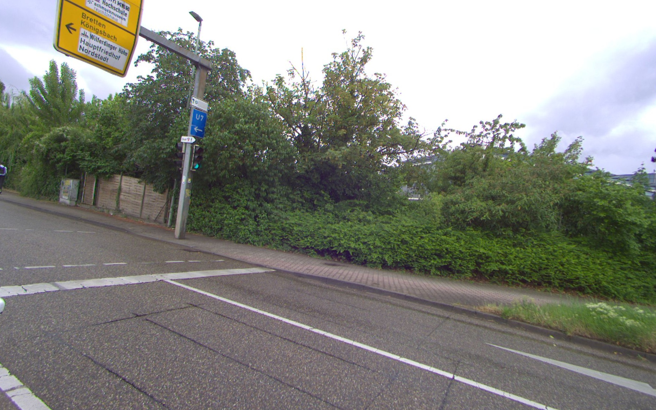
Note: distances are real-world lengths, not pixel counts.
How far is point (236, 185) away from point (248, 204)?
0.82 metres

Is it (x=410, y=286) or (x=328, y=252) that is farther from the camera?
(x=328, y=252)

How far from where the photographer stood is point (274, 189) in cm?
1332

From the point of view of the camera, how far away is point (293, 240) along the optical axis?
12.5 m

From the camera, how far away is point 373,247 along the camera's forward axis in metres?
11.7

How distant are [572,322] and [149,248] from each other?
10301mm

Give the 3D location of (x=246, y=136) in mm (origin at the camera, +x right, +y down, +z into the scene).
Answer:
(-2750, -2194, 11638)

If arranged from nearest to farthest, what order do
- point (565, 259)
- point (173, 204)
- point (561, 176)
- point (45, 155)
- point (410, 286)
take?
point (410, 286) → point (565, 259) → point (561, 176) → point (173, 204) → point (45, 155)

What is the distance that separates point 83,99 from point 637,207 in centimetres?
2895

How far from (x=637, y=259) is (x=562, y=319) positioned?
7.59 metres

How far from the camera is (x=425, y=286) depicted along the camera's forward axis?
9184 millimetres

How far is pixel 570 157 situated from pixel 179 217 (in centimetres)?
1581

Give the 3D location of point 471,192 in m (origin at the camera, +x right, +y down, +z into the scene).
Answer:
(4.99, -0.40, 12.02)

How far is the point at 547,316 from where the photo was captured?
21.6ft

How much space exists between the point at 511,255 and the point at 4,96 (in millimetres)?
36146

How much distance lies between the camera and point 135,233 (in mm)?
12609

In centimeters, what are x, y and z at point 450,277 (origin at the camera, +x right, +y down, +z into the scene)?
(423, 239, 1183)

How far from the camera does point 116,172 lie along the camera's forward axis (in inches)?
701

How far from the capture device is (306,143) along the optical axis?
14.5 m

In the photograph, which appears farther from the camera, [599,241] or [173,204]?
[173,204]

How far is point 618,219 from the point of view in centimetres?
1056

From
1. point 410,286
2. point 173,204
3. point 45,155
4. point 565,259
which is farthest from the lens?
point 45,155
